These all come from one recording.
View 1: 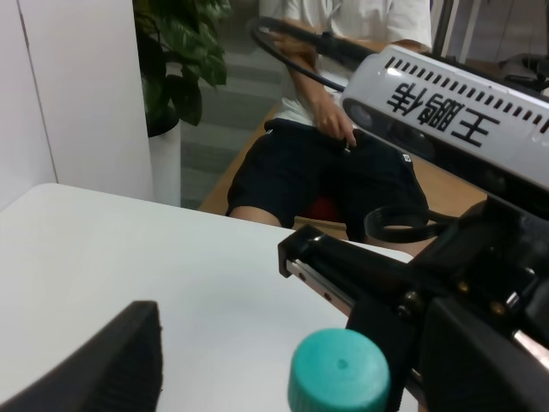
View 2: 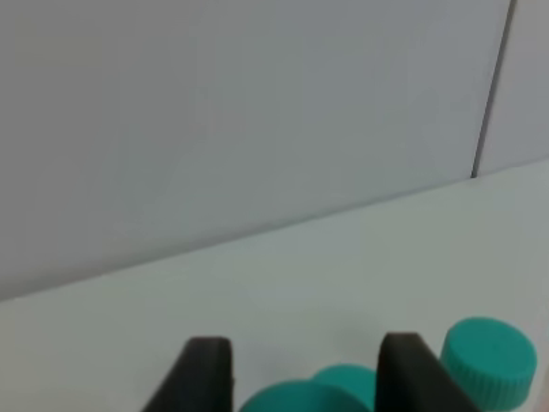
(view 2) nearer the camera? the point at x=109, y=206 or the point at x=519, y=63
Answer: point at x=109, y=206
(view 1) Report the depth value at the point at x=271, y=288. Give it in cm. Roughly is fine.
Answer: 61
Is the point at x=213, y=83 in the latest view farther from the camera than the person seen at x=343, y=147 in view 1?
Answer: no
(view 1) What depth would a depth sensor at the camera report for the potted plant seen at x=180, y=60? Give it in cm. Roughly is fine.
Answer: 132
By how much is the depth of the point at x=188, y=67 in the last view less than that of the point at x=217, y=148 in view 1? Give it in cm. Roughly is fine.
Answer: 190
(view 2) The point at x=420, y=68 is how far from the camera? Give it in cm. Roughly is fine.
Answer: 40
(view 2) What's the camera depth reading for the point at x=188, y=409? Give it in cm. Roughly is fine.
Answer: 10
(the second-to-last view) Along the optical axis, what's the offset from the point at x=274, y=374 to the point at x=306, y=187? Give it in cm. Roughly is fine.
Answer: 61
